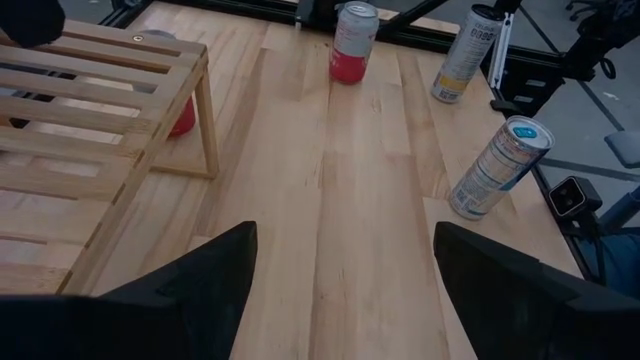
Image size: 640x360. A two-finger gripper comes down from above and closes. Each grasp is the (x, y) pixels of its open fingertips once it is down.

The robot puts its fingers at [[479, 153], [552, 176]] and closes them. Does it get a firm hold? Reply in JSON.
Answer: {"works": true}

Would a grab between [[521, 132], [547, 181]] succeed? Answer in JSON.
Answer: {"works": true}

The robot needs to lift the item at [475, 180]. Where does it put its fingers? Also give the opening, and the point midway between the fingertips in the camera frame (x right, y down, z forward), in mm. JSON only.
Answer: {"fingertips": [[484, 133], [544, 170]], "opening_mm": 74, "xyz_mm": [217, -36, 363]}

